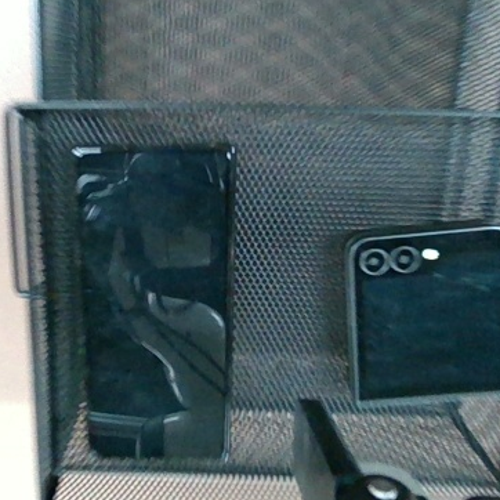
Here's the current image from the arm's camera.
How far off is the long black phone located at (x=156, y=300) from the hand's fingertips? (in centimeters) It measures 8.6 centimeters.
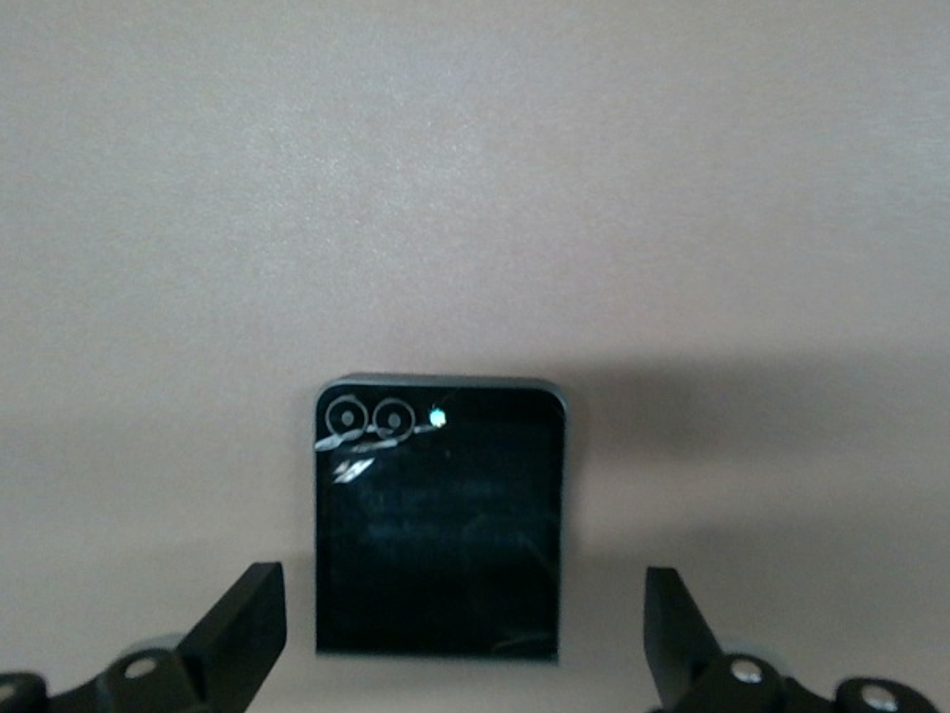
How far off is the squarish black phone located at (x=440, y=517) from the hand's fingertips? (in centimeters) It measures 2.3 centimeters.
